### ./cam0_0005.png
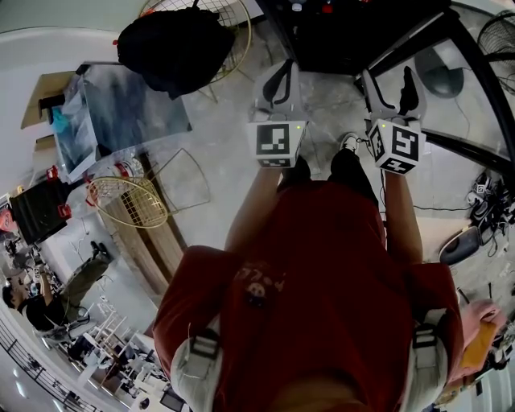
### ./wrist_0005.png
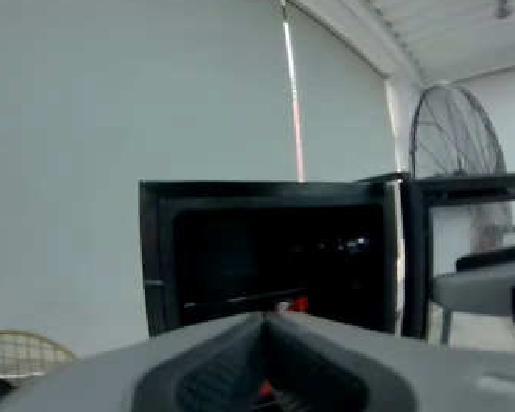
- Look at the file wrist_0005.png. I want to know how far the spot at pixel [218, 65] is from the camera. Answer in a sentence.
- The spot at pixel [218, 65] is at a depth of 102.2 cm.
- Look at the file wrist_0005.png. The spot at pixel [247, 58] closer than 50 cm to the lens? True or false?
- false
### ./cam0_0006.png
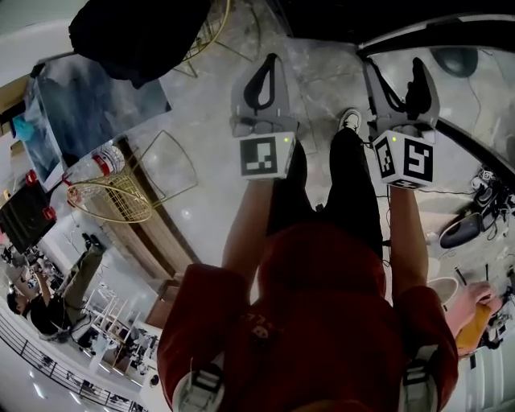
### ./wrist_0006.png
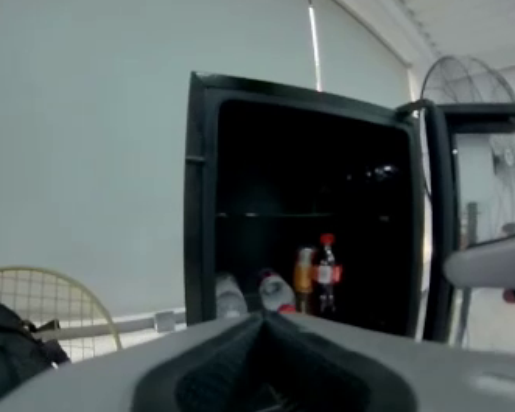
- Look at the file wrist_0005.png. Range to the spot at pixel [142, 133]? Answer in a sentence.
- Relative to the camera, the spot at pixel [142, 133] sits at a depth of 79.8 cm.
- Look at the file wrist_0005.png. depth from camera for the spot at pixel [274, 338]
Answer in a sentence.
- The estimated depth of the spot at pixel [274, 338] from the camera is 10.1 cm.
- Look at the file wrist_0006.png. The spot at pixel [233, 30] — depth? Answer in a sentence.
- Looking through the camera, the spot at pixel [233, 30] is about 98.3 cm away.
